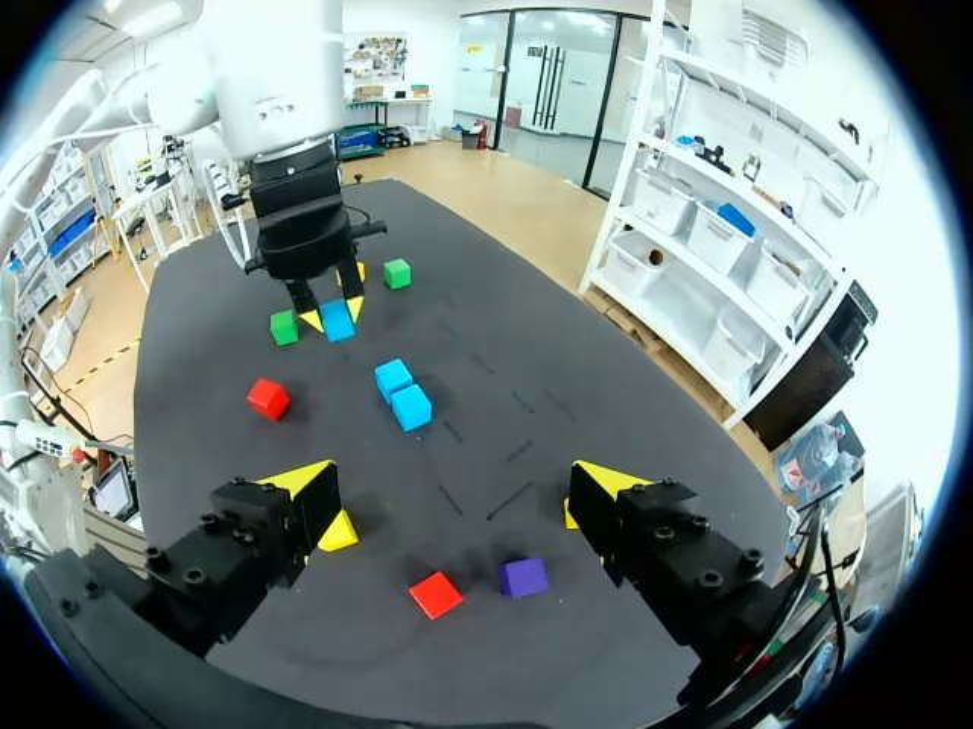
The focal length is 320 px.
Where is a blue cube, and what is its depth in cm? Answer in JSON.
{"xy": [411, 403], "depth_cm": 30.2}
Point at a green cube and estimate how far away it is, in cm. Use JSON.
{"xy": [397, 269], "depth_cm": 44.3}
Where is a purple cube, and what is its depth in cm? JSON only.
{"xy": [522, 577], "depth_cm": 20.2}
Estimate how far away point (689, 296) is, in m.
1.531
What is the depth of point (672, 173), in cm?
127.7
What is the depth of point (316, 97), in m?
0.137
